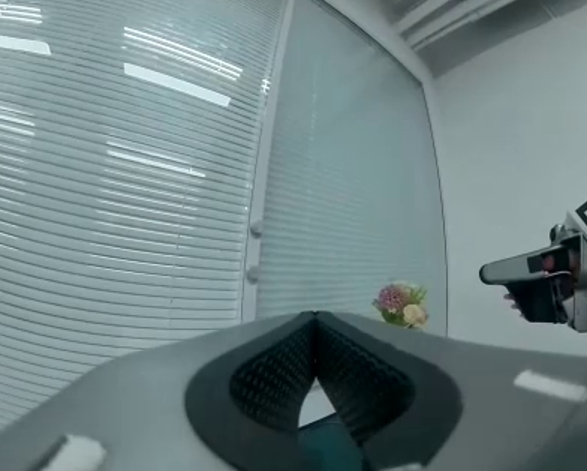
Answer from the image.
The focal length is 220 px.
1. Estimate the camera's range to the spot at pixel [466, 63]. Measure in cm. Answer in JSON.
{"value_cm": 120.9}
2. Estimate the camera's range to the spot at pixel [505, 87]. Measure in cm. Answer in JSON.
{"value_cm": 97.4}
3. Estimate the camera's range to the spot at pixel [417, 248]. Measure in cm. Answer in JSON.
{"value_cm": 93.7}
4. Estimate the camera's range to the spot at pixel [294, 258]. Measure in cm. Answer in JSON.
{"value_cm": 62.2}
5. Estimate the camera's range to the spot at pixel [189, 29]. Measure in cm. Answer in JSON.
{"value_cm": 48.6}
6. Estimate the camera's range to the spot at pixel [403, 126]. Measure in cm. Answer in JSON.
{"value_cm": 100.7}
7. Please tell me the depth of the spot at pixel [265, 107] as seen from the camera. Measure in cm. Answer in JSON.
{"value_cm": 60.0}
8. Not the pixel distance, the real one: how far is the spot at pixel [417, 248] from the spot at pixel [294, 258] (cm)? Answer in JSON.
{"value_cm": 63.9}
